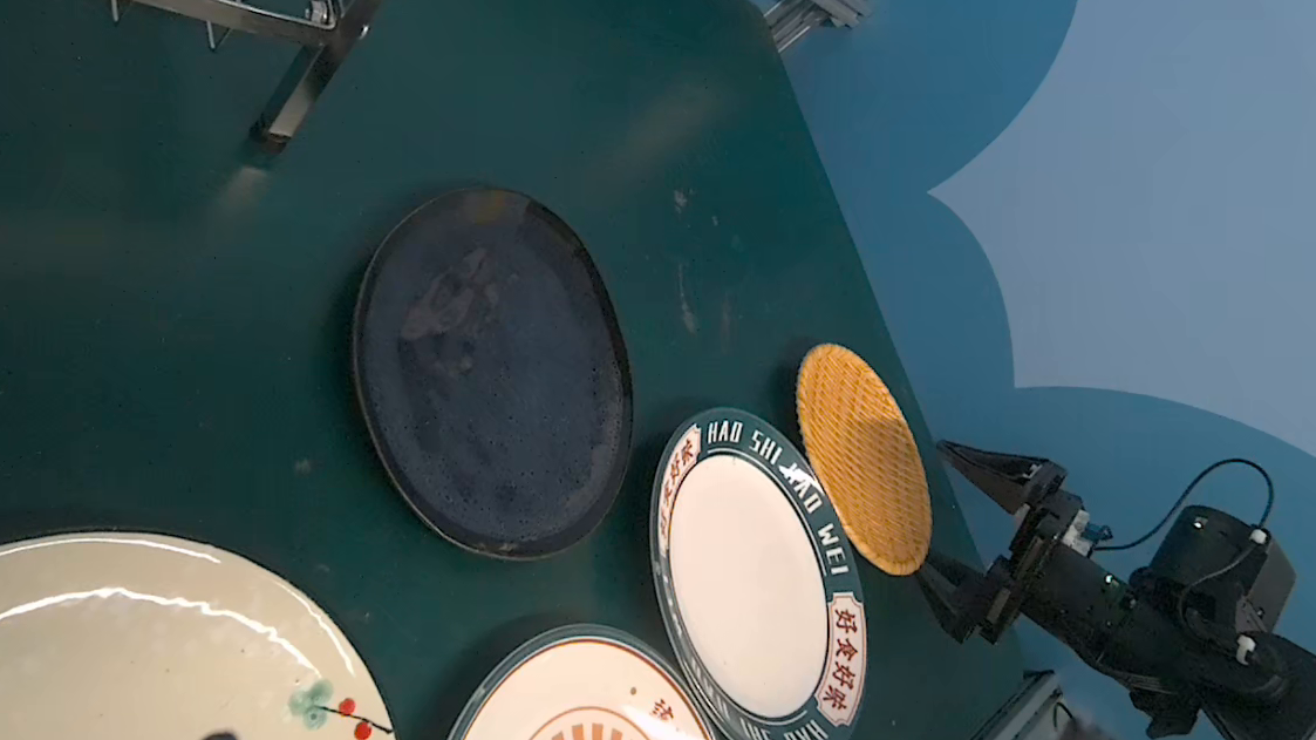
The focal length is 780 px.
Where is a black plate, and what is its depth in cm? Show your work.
Pixel: (489, 348)
Endpoints: (434, 198), (550, 553)
Size in the image = sqrt((550 - 434)**2 + (553 - 198)**2) = 373 px
Actual size ~ 17.5 cm
Distance from the camera = focal length * actual size / size in the image = 780 * 17.5 / 373 = 36.6 cm
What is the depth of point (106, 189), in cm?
30.6
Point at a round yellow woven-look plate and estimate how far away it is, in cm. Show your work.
Pixel: (864, 452)
Endpoints: (810, 352), (922, 561)
Size in the image = sqrt((922 - 810)**2 + (561 - 352)**2) = 237 px
Actual size ~ 18.1 cm
Distance from the camera = focal length * actual size / size in the image = 780 * 18.1 / 237 = 59.6 cm
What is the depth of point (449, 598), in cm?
34.1
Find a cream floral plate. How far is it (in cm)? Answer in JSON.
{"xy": [12, 691], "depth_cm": 22.4}
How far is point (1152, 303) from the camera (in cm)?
72.6
